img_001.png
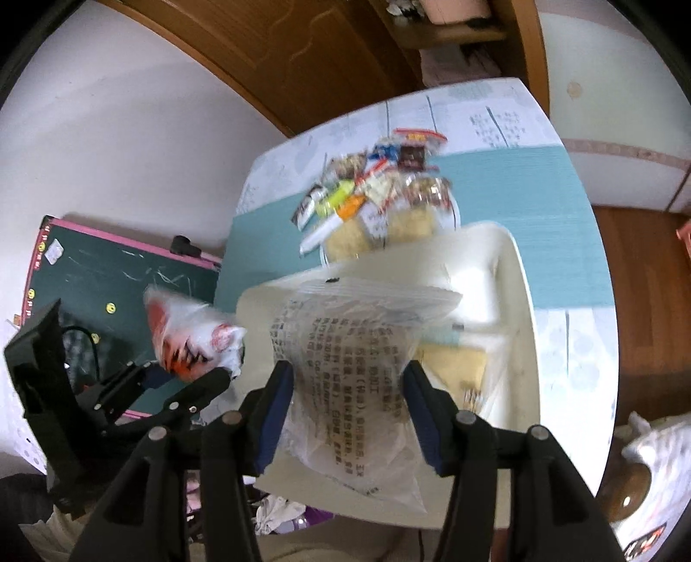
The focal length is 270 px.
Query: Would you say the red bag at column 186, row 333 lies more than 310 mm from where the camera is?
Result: No.
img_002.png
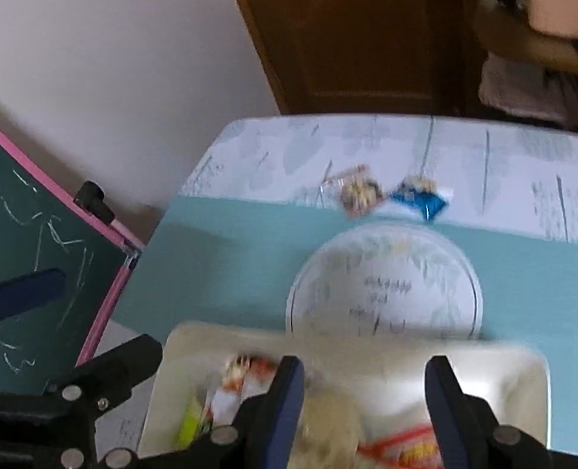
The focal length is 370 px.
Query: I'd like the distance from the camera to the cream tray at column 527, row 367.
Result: 201 mm.
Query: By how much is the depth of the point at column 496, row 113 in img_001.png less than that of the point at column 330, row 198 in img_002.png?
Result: 180 mm.
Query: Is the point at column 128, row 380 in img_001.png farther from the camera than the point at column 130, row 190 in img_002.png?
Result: No.
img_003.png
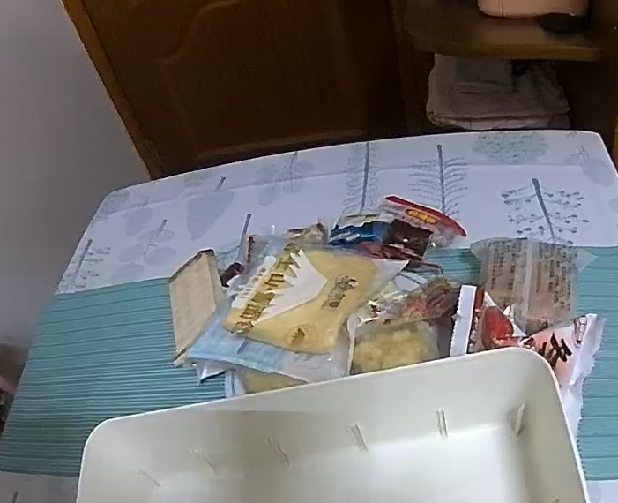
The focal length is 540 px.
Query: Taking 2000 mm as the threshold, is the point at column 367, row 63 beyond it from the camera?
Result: No.
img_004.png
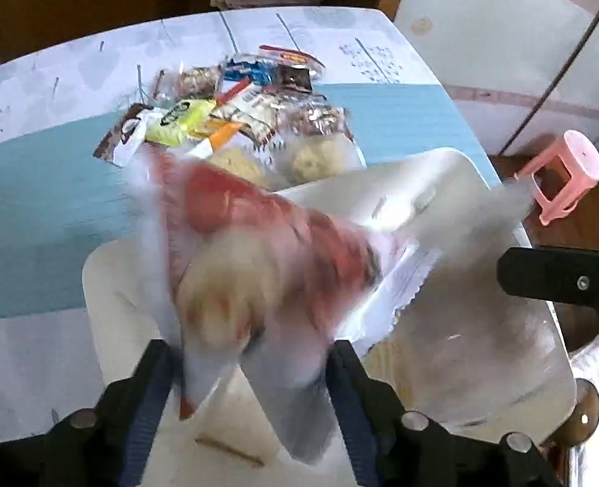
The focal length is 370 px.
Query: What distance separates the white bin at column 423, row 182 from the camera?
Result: 329 mm.
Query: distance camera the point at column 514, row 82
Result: 974 mm.
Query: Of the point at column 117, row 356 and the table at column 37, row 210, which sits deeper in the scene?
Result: The table at column 37, row 210.
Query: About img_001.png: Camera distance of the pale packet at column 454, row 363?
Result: 227 mm.
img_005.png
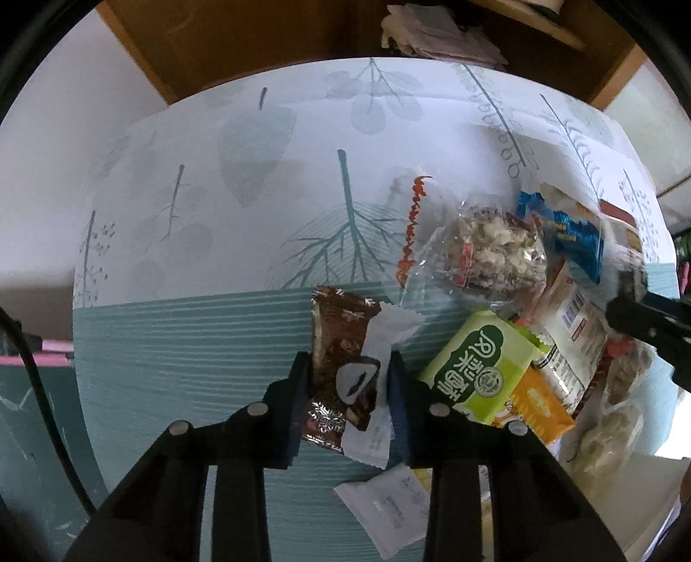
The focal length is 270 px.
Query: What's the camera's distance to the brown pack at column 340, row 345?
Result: 109 mm.
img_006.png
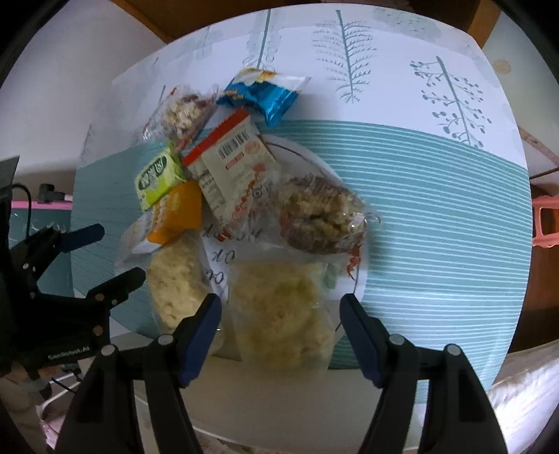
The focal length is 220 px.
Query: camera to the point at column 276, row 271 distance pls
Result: 126 mm.
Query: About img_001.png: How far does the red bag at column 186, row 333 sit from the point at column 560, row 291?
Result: 337 mm.
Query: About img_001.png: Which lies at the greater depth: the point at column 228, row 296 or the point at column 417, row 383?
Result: The point at column 228, row 296.
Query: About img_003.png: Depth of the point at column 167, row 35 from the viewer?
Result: 1416 mm.
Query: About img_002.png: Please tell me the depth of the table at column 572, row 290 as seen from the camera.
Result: 286 mm.
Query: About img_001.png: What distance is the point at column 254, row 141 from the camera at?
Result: 1212 mm.
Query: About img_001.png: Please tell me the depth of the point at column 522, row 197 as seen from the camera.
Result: 253 mm.
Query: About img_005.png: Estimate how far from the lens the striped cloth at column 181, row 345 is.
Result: 124 mm.
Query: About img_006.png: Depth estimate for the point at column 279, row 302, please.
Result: 124 mm.
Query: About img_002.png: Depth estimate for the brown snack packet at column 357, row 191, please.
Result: 424 mm.
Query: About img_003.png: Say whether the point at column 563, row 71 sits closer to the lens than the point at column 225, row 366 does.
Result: No.
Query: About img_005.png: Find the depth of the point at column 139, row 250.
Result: 134 mm.
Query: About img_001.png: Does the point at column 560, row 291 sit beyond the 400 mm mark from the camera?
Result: No.
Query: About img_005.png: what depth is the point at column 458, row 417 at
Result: 68 mm.
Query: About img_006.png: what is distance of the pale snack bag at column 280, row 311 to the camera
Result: 125 mm.
